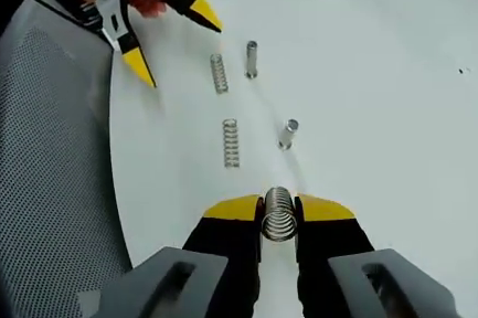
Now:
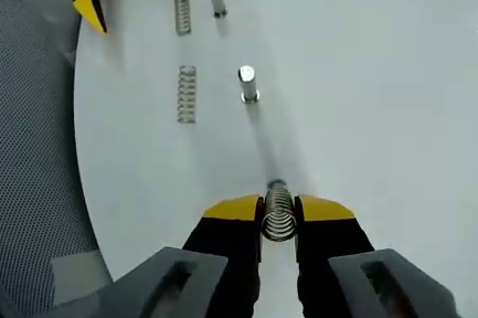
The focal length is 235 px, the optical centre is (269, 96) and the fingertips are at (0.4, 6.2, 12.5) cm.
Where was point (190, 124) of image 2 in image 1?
[235, 168]
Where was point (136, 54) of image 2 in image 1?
[174, 106]
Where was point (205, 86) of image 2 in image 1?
[245, 136]
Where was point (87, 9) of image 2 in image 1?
[138, 64]
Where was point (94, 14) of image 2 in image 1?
[145, 70]
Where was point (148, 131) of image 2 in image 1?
[196, 174]
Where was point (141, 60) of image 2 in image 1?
[184, 112]
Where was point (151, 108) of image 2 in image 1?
[198, 155]
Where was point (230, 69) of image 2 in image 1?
[265, 121]
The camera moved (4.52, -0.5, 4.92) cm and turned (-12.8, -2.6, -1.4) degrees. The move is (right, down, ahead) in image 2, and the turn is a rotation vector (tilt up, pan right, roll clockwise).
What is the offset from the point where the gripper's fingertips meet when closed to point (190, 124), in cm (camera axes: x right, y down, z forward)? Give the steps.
Same point in image 1: (235, 168)
Lens distortion: small
With the camera's turn undone = (235, 168) rotated by (12.8, 2.6, 1.4) degrees = (246, 112)
Shift in x = 246 − 190 = 56 px
Pixels from centre = 246 − 269 = -23 px
Depth = (focal length × move right − pixels from centre × move ahead) ÷ shift = (235 × 4.52 − (-23) × 4.92) ÷ 56 = (1062.2 − (-113.16)) ÷ 56 = 1175.36 ÷ 56 = 21.0 cm
Right of the camera ≈ -7.4 cm
Down from the camera ≈ 2.6 cm
Offset = (right, down, depth) − fingertips = (-7.4, 2.6, 21.0) − (0.4, 6.2, 12.5) = (-7.8, -3.6, 8.5) cm
If I closed now, would that point be between the fingertips? no
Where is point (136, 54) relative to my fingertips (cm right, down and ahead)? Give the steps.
Same point in image 1: (174, 106)
Lens distortion: too large to triangulate
Estimated depth ≈ 22.3 cm
Right of the camera ≈ -14.5 cm
Down from the camera ≈ -4.6 cm
Offset = (right, down, depth) − fingertips = (-14.5, -4.6, 22.3) − (0.4, 6.2, 12.5) = (-14.9, -10.8, 9.8) cm
If I closed now, would that point be between the fingertips? no
